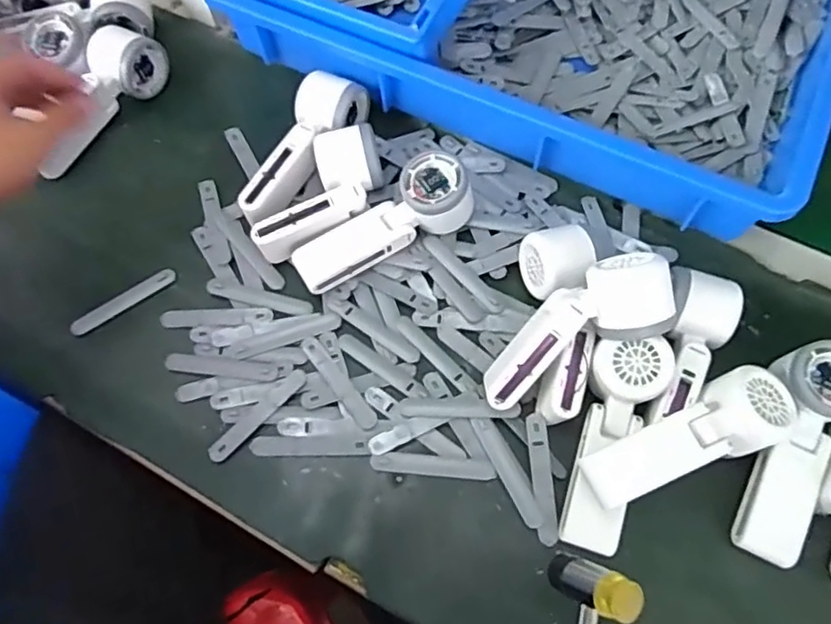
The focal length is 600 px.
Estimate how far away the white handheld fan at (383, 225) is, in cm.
54.1
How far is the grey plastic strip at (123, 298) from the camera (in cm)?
53.6
